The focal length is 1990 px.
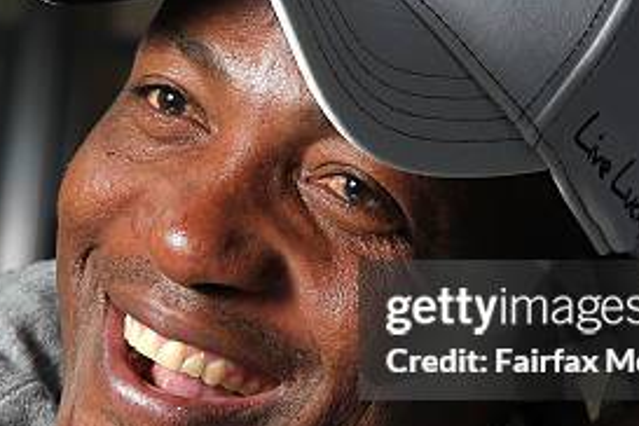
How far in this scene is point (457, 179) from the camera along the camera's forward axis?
1016 millimetres

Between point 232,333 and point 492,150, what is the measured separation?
159mm

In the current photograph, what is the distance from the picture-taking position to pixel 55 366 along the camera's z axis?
113cm

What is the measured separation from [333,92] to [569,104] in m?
0.15

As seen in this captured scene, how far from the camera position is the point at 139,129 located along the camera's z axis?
1.02 metres

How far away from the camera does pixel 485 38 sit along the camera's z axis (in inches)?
39.1

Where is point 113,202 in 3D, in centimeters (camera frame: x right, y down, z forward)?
(-11, -1, 102)

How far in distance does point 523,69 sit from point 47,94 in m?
1.70

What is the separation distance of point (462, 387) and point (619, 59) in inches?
7.8

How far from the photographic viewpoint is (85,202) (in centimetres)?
103

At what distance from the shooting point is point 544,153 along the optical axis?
1004mm

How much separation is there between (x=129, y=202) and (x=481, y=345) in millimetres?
213

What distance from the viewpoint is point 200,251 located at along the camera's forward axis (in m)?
0.94

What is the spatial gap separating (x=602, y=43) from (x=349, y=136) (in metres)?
0.17

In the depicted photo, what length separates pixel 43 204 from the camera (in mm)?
2621

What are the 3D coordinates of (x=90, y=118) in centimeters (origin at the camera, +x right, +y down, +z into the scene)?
(-31, -13, 268)

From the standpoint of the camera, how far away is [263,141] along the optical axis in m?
0.96

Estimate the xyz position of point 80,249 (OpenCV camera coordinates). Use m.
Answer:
(-0.13, 0.02, 1.04)
